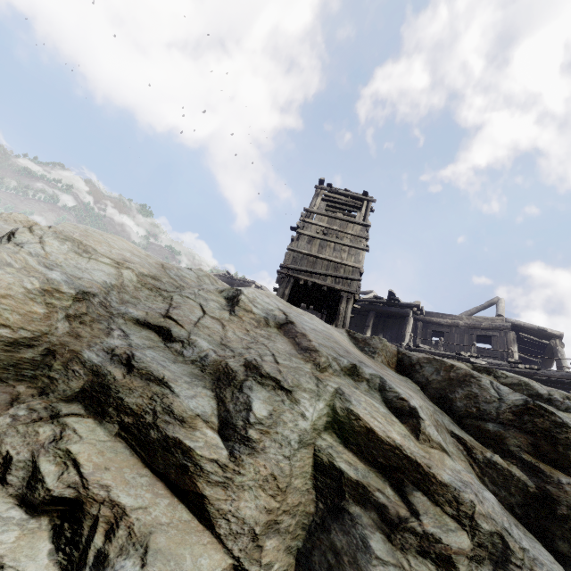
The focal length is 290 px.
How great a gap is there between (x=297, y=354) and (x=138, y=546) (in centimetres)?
263

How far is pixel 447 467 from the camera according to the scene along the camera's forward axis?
3.56 metres

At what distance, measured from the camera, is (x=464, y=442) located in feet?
16.0

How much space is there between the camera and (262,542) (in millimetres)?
2875

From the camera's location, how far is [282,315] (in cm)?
509

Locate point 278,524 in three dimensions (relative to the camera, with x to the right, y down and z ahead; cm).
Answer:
(-7, 253, 303)

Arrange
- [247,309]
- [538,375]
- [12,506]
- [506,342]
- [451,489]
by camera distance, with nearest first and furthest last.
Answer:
[12,506] → [451,489] → [247,309] → [538,375] → [506,342]

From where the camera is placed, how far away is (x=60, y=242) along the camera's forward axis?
3986mm

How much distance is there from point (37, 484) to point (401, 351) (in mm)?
6772

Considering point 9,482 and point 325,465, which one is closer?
point 9,482

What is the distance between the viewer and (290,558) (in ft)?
10.2

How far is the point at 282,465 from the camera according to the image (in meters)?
3.14

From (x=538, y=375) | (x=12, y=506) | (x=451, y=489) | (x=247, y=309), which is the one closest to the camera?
(x=12, y=506)

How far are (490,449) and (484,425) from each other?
38 centimetres

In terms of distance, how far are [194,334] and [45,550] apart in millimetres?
2301

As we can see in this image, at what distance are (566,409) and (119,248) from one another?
8.25m

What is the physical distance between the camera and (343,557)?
3023 mm

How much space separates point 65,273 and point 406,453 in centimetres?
479

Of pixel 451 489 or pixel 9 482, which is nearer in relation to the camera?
pixel 9 482

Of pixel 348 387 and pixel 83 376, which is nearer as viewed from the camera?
pixel 83 376

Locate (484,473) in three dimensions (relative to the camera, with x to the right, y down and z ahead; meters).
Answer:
(3.26, 3.07, 4.67)

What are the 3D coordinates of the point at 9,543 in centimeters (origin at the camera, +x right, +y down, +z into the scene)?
(-224, 209, 231)

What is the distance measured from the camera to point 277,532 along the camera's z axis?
301cm
